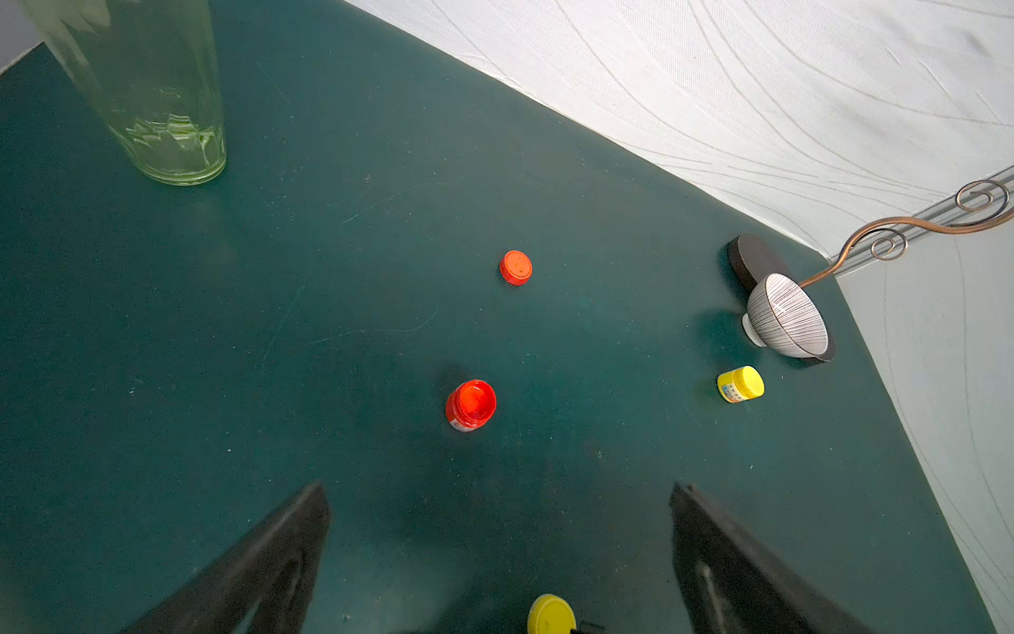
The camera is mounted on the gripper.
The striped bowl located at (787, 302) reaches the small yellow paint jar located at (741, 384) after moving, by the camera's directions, 13.4 cm to the left, 8.8 cm down and 10.1 cm back.
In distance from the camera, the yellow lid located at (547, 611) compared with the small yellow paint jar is closer.
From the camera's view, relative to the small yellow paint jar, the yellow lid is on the left.
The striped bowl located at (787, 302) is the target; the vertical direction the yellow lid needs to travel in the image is up.
